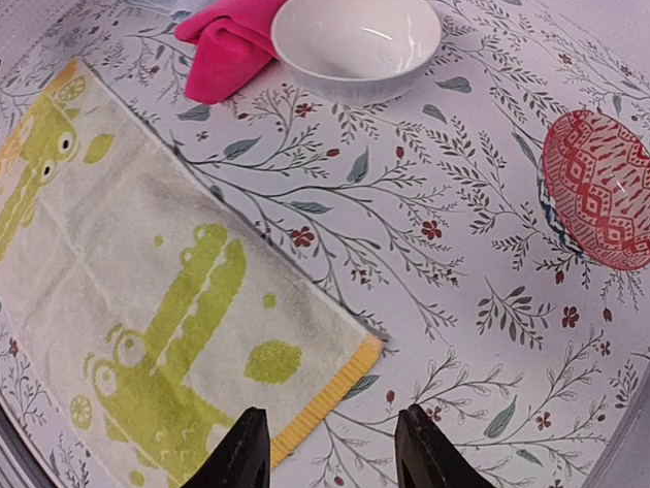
From the lens, point (584, 428) is about 191 mm away.
The z-distance from the camera to point (584, 175) is 223 mm.
In the depth comparison of point (167, 199) and point (246, 473), the closer one is point (246, 473).
